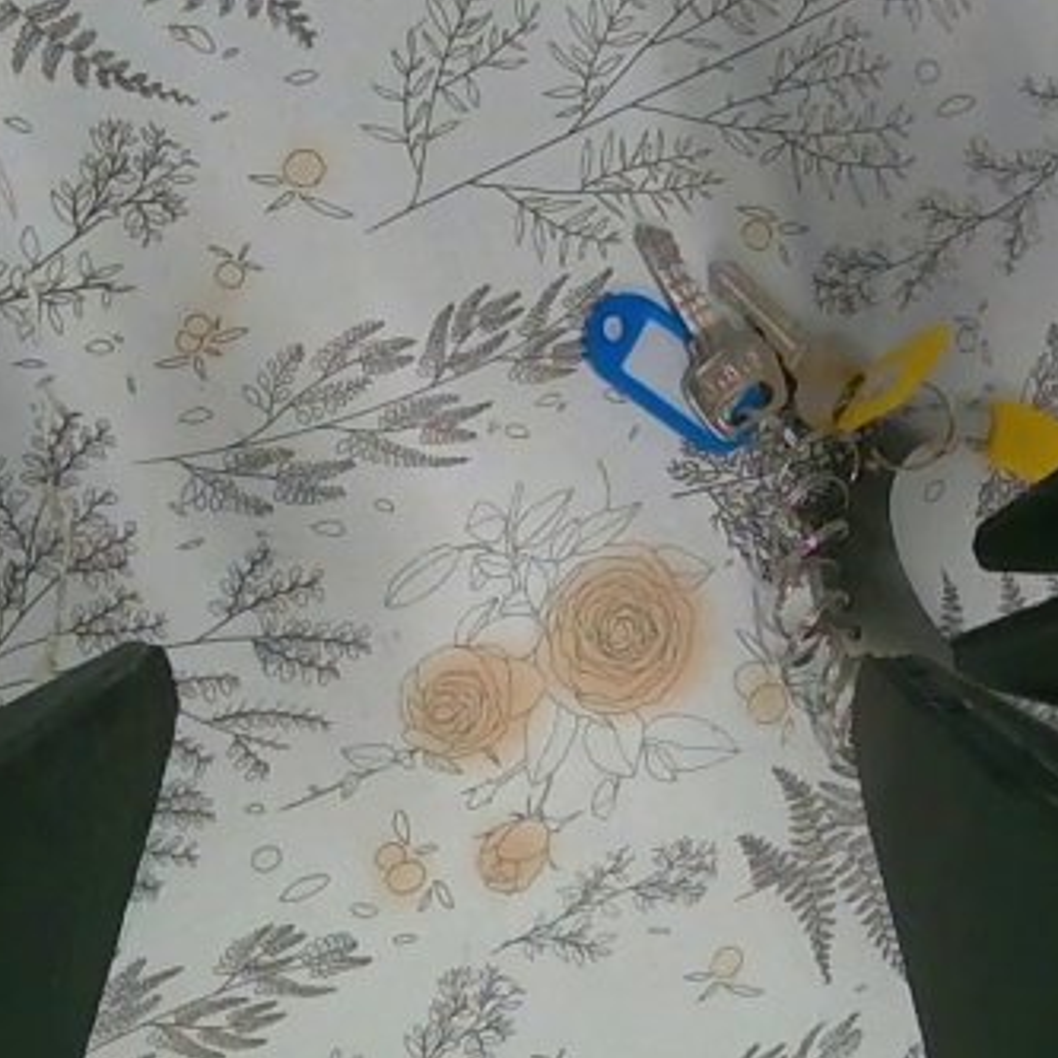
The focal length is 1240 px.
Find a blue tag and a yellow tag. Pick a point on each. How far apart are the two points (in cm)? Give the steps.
Blue tag: at (627, 316), depth ~ 28.5 cm
Yellow tag: at (894, 376), depth ~ 29.0 cm
Offset in the image plane ~ 6.4 cm
Depth offset = 29.0 - 28.5 = 0.5 cm
Straight-line distance = sqrt(offset in the image plane**2 + depth offset**2) = sqrt(6.4**2 + 0.5**2) = 6.4 cm
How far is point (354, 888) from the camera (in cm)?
28.0
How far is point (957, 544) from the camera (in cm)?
32.0
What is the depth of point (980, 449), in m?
0.319
